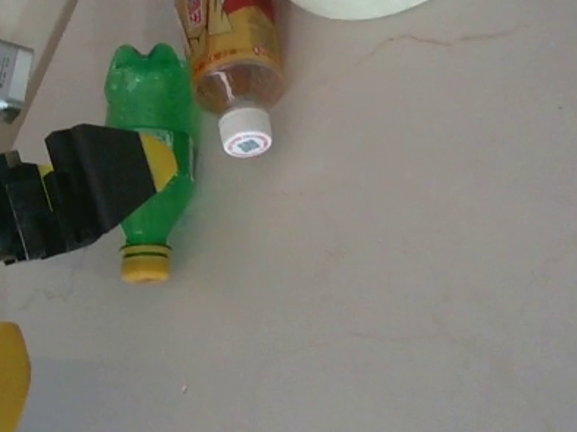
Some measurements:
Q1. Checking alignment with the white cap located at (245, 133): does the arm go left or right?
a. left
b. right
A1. a. left

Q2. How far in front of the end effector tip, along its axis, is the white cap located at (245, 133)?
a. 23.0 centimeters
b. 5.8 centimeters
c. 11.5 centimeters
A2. a. 23.0 centimeters

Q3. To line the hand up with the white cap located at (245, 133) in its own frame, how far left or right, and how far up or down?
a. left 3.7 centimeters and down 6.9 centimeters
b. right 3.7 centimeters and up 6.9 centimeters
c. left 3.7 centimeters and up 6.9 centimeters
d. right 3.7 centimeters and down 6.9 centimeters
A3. a. left 3.7 centimeters and down 6.9 centimeters

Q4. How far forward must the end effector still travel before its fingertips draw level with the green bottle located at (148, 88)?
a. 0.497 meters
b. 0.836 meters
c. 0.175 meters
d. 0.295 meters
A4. d. 0.295 meters

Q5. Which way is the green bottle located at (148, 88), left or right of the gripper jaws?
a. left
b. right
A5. a. left

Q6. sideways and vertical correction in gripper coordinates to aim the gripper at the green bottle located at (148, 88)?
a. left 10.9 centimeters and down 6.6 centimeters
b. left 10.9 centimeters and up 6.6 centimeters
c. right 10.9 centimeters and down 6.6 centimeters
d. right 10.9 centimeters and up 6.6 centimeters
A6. a. left 10.9 centimeters and down 6.6 centimeters

